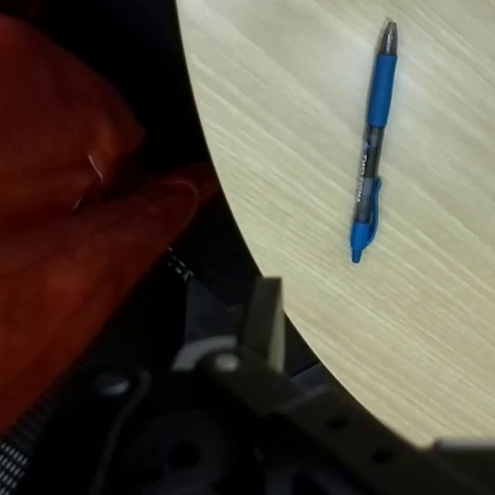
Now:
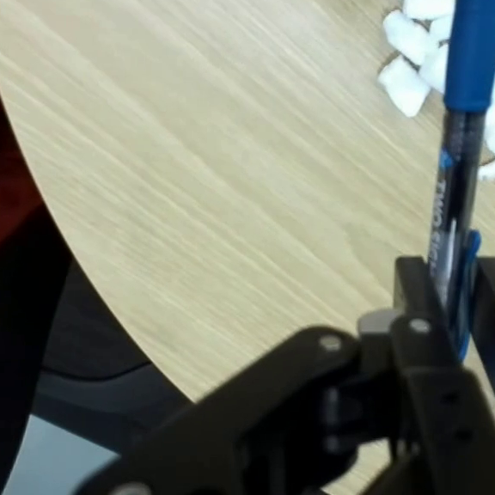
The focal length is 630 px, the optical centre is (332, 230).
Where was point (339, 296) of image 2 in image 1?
[490, 268]
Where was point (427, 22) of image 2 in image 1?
out of view
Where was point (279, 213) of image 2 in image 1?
[435, 189]
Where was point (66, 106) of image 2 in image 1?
[252, 103]
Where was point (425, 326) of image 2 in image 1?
on the gripper
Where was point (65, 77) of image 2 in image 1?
[253, 77]
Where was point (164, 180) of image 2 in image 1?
[334, 165]
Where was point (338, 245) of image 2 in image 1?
[488, 216]
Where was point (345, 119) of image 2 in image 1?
out of view
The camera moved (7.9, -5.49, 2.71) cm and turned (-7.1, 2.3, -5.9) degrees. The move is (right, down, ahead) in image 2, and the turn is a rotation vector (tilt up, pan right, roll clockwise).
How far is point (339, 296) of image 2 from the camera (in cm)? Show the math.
Same point in image 1: (490, 268)
Lens distortion: small
Corrected for the turn = (490, 268) rotated by (7.1, -2.3, 5.9) degrees = (463, 205)
Disparity in x = 463 - 339 = 124 px
Pixels from centre = 463 - 332 = 131 px
Depth = (focal length * move right - pixels from centre * move ahead) / disparity = (630 * 7.9 - 131 * 2.71) / 124 = (4977 - 355.01) / 124 = 4621.99 / 124 = 37.3 cm
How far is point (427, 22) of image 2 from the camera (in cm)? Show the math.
Same point in image 1: out of view, so can't triangulate
Depth ≈ 28.7 cm
